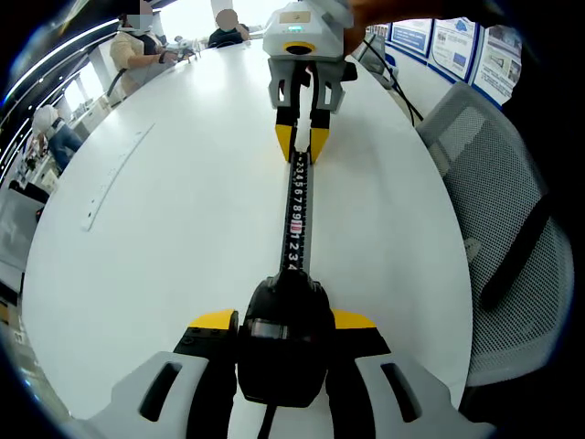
Straight-line distance, the spot at pixel [279, 96] to the spot at pixel [422, 190]?
Options: 223mm | 330mm
=> 223mm
How far does the camera sit from the spot at pixel [433, 285]?
Options: 279mm | 158mm
=> 158mm
Could you estimate how far the spot at pixel [422, 190] is from the camera?
Options: 423mm | 216mm | 826mm
=> 216mm
How far is the spot at pixel [302, 87] from me, looking through this camera?
Options: 1130mm | 649mm | 372mm
=> 372mm
distance from camera to the spot at pixel [140, 333]?
Options: 30mm | 83mm | 50mm | 139mm
=> 139mm
Estimate depth: the spot at pixel [315, 200].
Options: 308mm | 447mm | 213mm
=> 213mm
Tell me the distance between the spot at pixel [155, 351] and the spot at pixel [433, 285].
Options: 154mm | 304mm
=> 304mm
